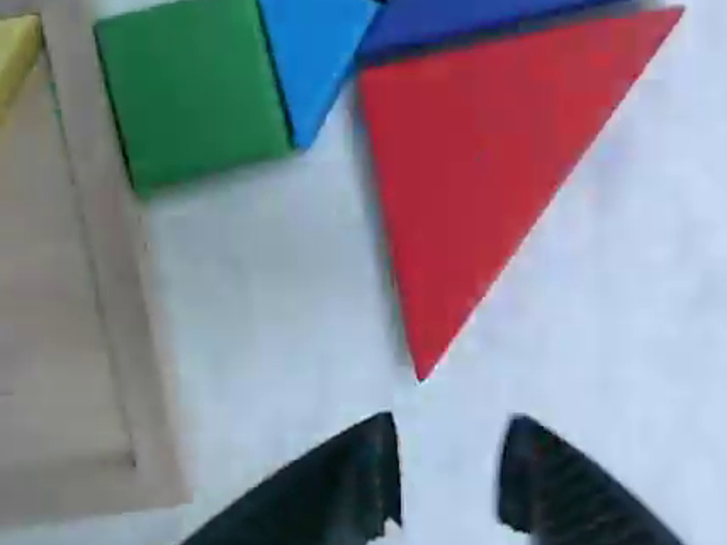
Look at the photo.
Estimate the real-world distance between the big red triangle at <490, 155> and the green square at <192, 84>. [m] About 0.067 metres
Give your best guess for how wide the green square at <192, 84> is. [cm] About 3.6 centimetres
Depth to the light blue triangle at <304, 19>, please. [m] About 0.168 metres
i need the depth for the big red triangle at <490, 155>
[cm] About 17.1 centimetres
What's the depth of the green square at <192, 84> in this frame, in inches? About 6.7 inches
